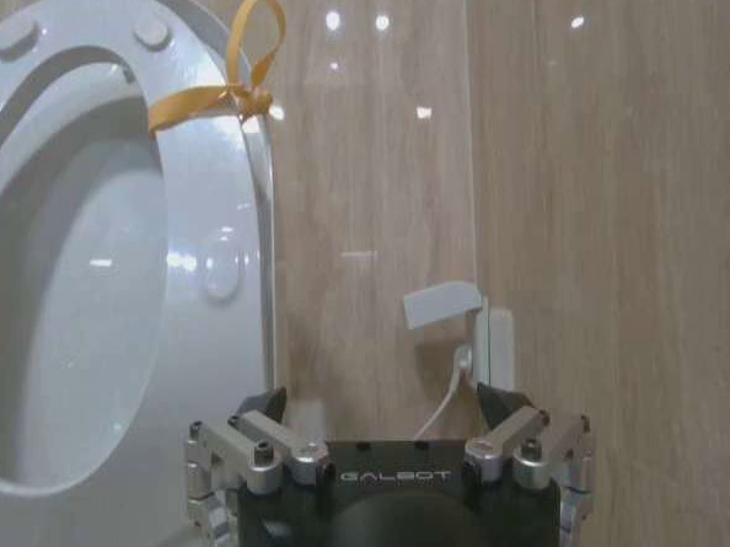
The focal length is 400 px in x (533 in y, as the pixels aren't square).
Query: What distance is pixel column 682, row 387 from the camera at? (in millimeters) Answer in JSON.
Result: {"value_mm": 277}
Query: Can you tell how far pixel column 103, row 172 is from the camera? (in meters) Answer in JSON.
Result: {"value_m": 0.428}
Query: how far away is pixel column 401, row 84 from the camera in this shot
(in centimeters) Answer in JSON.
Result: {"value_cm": 68.2}
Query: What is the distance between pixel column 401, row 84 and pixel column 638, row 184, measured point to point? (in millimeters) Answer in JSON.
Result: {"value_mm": 440}
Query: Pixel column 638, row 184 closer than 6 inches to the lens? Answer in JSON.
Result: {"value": false}
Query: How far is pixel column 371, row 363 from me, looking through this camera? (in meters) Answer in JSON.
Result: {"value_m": 0.616}
